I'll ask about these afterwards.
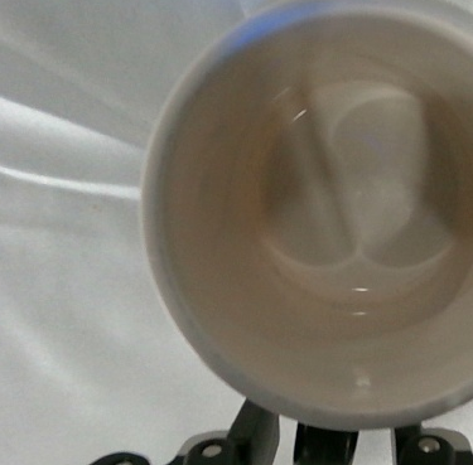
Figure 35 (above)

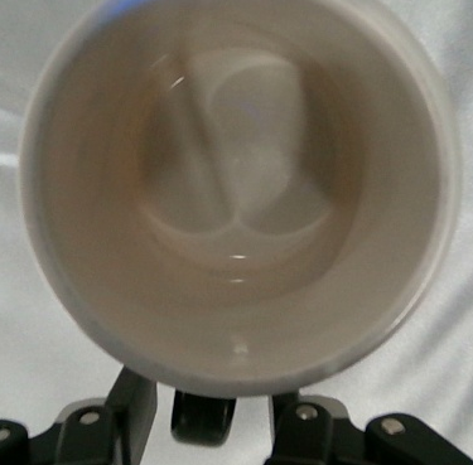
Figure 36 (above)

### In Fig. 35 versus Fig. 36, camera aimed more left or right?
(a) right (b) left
b

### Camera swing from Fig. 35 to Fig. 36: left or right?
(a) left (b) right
b

